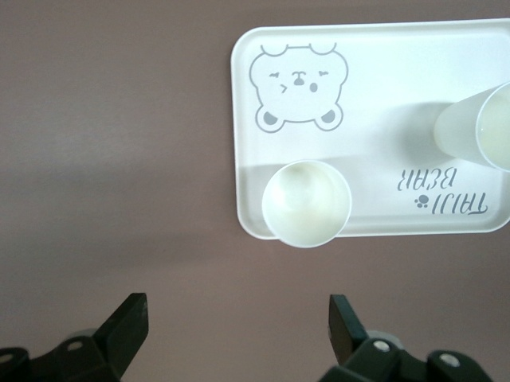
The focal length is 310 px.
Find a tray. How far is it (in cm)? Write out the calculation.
Location: (351, 97)
Endpoints: (369, 25), (376, 235)
Size in pixels = √((376 - 369)² + (235 - 25)²) = 210 px
Actual size ≈ 22.3 cm
Depth = focal length · actual size / size in pixels = 310 · 22.3 / 210 = 32.9 cm
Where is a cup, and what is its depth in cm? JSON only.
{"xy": [307, 199], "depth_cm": 34.7}
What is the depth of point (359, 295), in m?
0.369
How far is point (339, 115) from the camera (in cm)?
33.1
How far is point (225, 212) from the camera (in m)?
0.353
